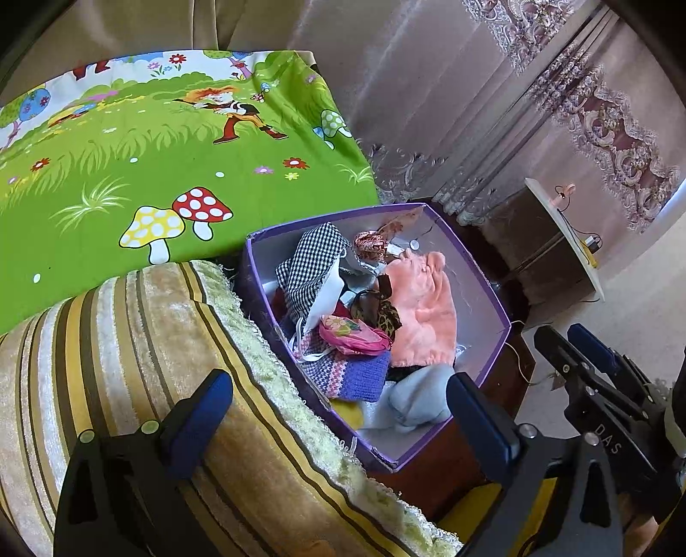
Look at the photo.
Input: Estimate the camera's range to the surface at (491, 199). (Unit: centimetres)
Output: 139.9 cm
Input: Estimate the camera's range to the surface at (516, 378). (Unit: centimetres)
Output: 119.6 cm
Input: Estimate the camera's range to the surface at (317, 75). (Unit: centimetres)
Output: 34.2 cm
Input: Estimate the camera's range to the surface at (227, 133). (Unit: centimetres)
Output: 29.9 cm
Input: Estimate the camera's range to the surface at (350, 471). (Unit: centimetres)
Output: 11.1 cm
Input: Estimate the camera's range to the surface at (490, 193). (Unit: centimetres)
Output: 136.3 cm
